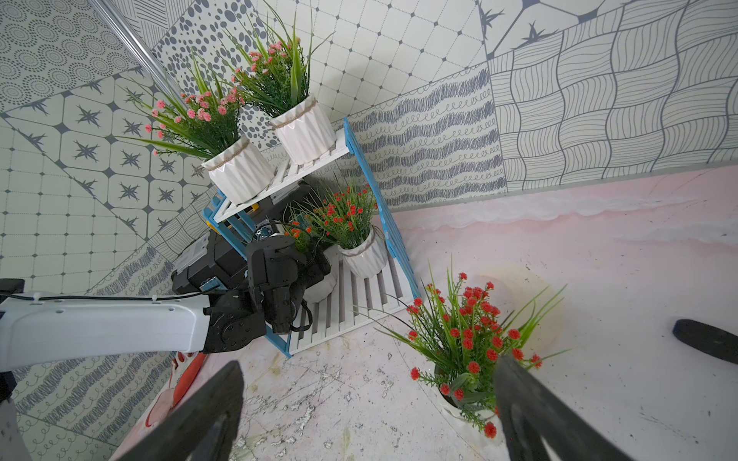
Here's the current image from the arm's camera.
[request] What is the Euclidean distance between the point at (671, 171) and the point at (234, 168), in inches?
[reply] 29 in
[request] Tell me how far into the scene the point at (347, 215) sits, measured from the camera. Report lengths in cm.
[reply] 51 cm
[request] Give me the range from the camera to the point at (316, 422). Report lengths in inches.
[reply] 16 in
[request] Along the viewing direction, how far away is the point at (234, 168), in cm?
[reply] 41 cm
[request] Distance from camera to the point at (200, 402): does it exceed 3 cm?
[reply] yes
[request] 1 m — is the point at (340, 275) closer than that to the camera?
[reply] yes
